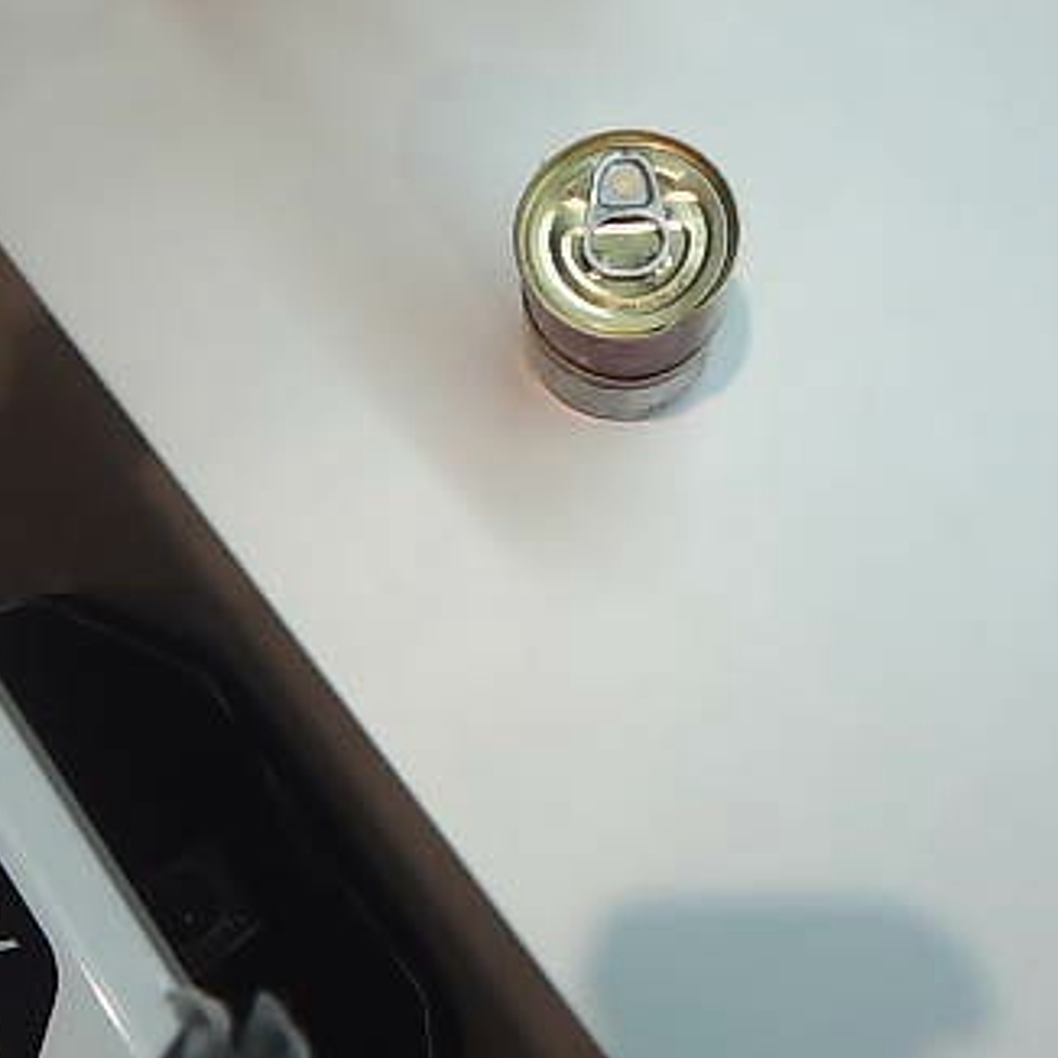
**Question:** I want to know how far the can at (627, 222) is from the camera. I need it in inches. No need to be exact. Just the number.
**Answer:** 14

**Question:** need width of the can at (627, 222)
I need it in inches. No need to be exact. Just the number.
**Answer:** 2

